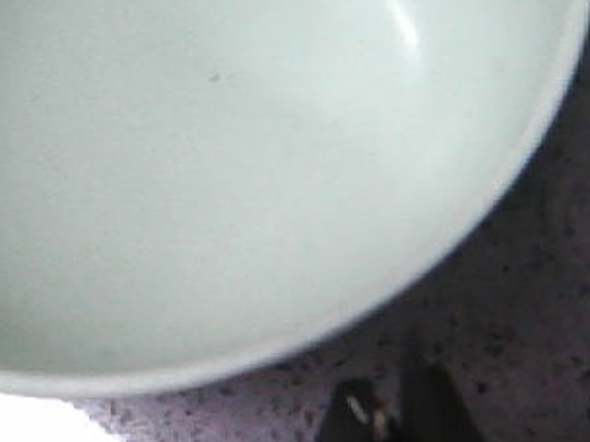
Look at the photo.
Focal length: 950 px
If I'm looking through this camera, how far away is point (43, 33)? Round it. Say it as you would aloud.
nineteen centimetres

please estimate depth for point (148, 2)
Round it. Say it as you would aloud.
nineteen centimetres

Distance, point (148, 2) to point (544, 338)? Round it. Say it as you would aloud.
ten centimetres

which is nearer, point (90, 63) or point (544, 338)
point (544, 338)

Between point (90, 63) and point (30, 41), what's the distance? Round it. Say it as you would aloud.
one centimetre

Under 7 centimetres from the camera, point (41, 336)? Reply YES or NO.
NO

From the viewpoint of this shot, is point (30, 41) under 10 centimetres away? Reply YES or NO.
NO

